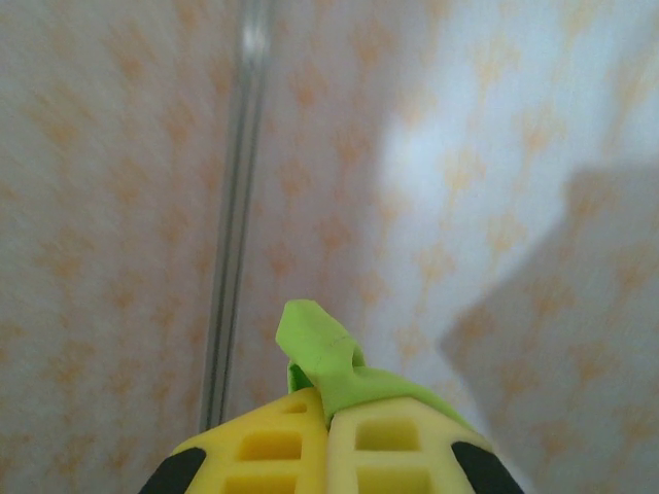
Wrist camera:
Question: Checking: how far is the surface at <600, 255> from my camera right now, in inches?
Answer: roughly 18.0 in

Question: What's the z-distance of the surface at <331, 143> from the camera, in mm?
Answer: roughly 538 mm

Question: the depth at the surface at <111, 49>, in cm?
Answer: roughly 35.4 cm

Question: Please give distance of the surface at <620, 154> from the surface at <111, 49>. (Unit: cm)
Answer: roughly 51.4 cm

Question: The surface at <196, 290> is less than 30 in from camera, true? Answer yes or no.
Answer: yes

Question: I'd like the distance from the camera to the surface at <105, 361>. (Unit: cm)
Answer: roughly 45.5 cm

